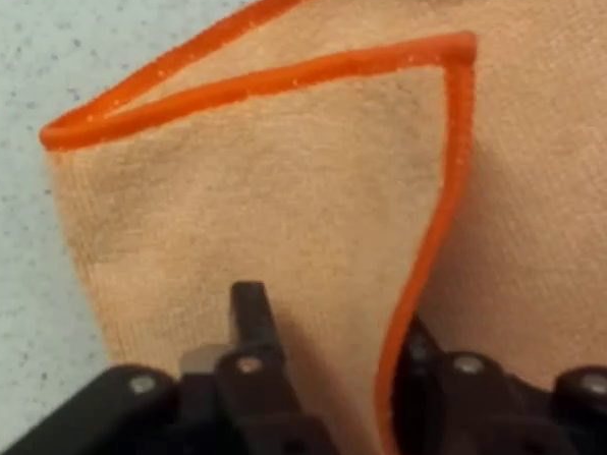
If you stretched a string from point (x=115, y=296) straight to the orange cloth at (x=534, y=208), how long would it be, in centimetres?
11
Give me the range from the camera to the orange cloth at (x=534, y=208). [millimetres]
179
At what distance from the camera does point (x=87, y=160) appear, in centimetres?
19
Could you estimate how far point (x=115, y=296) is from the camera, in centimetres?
20
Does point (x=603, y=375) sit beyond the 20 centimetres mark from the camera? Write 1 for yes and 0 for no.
0
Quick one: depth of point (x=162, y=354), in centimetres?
20
